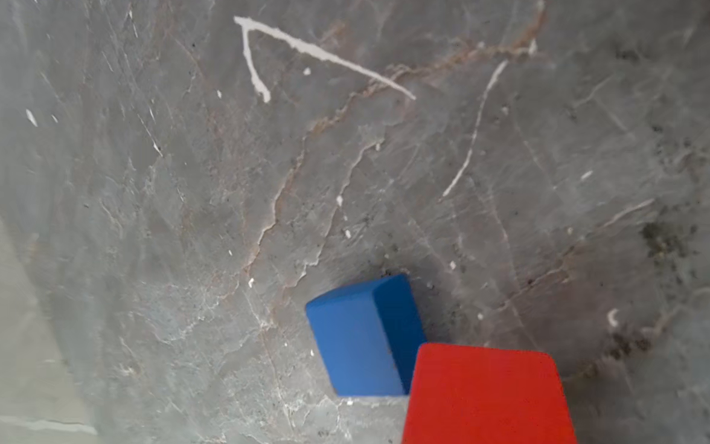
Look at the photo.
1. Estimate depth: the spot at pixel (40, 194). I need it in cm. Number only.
31.1
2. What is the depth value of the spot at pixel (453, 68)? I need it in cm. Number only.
9.4
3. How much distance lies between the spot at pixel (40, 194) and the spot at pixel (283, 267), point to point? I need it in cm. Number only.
23.2
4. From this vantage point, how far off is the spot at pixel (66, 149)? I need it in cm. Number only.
26.2
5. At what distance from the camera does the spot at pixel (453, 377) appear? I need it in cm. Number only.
7.6
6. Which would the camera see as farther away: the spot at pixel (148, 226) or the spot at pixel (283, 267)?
spot at pixel (148, 226)
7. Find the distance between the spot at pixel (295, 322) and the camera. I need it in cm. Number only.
15.9
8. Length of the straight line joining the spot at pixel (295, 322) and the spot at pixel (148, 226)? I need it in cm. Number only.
10.0
